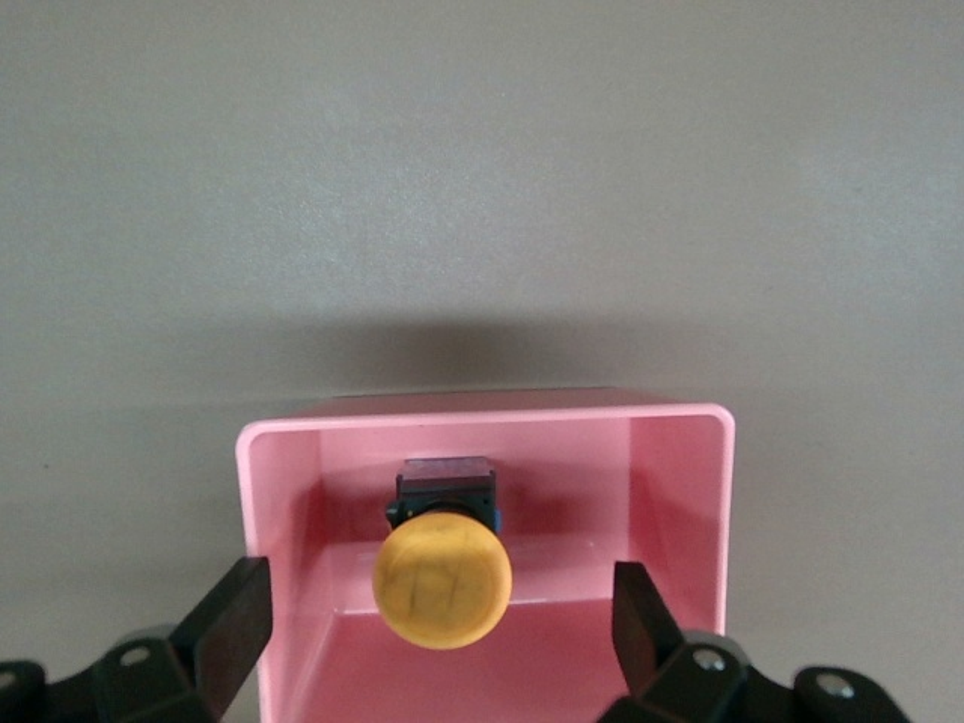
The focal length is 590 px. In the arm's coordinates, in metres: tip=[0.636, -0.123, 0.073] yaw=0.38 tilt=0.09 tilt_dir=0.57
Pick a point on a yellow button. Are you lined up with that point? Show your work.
Yellow button: at (443, 571)
Spot straight below the gripper: (447, 576)
Error right in the picture ≈ -0.001 m
Error up in the picture ≈ 0.006 m
Picture right, in the arm's axes = (cos(yaw), sin(yaw)) = (cos(0.38), sin(0.38)) = (0.929, 0.371)
Picture up, in the arm's axes = (-sin(yaw), cos(yaw)) = (-0.371, 0.929)
Move = error right × picture right + error up × picture up = -0.001 × (0.929, 0.371) + 0.006 × (-0.371, 0.929) = (-0.003, 0.005) m
Goal = tip + move = (0.636, -0.123) + (-0.003, 0.005) = (0.633, -0.118) m
Distance to move = √((-0.003)² + 0.005²) = 0.006 m
Lined up (within 0.02 m)? 0.006 < 0.02, so yes
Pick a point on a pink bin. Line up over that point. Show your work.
Pink bin: at (613, 475)
Spot straight below the gripper: (447, 576)
Error right in the picture ≈ 0.073 m
Error up in the picture ≈ 0.003 m
Picture right, in the arm's axes = (cos(yaw), sin(yaw)) = (cos(0.38), sin(0.38)) = (0.929, 0.371)
Picture up, in the arm's axes = (-sin(yaw), cos(yaw)) = (-0.371, 0.929)
Move = error right × picture right + error up × picture up = 0.073 × (0.929, 0.371) + 0.003 × (-0.371, 0.929) = (0.067, 0.030) m
Goal = tip + move = (0.636, -0.123) + (0.067, 0.030) = (0.703, -0.093) m
Distance to move = √(0.067² + 0.030²) = 0.073 m
Lined up already (within 0.02 m)? 0.073 ≥ 0.02, so no
